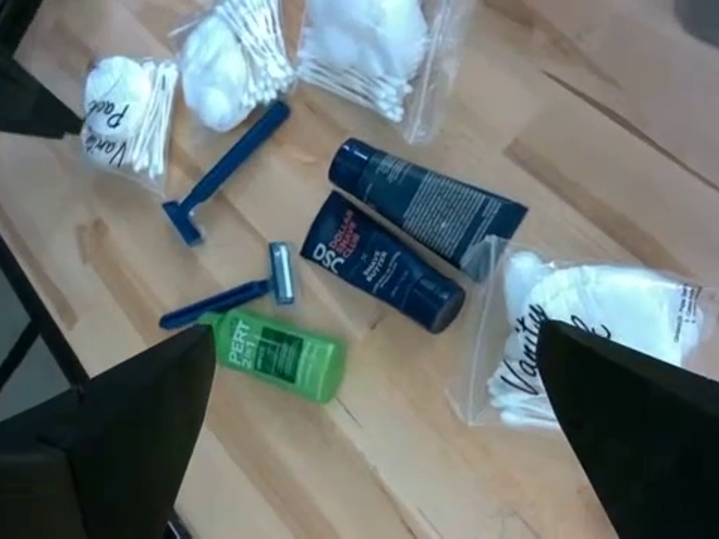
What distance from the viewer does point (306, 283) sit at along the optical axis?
30.3 cm

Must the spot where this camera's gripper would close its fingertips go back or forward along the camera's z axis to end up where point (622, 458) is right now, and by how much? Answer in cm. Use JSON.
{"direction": "back", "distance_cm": 2.8}

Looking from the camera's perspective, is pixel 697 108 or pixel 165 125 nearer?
pixel 697 108

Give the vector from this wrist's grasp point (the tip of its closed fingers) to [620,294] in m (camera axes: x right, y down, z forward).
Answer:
(0.106, -0.007, 0.104)

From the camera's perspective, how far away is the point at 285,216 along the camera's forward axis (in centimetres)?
31.1

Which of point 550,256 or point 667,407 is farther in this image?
point 550,256

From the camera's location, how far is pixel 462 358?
10.28 inches

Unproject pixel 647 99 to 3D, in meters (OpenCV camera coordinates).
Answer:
(0.138, -0.081, 0.236)

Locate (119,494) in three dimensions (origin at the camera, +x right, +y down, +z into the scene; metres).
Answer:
(-0.034, 0.032, 0.068)

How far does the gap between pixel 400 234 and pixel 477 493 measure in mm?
144

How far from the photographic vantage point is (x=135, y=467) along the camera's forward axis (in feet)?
0.24

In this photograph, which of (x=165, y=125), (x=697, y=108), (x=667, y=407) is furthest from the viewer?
(x=165, y=125)

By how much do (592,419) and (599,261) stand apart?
171 millimetres

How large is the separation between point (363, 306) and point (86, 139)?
9.51 inches

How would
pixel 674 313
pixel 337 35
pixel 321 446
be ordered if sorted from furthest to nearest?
pixel 321 446, pixel 337 35, pixel 674 313

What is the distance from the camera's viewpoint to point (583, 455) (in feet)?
0.30

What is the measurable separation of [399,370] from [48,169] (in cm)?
34.6

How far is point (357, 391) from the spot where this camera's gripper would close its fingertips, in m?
0.18

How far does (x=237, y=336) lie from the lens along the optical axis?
0.29 metres

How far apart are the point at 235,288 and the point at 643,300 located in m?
0.23

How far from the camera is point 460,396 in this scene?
0.26 m

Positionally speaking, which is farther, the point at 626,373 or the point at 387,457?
the point at 387,457

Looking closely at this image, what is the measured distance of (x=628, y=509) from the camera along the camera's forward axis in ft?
0.27

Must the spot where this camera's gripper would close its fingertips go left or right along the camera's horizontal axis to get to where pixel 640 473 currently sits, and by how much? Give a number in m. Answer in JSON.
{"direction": "right", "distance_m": 0.038}

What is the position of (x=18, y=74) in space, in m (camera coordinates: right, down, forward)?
(-0.209, -0.120, 0.288)

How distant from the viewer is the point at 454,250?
0.26 meters

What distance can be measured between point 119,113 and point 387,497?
1.011ft
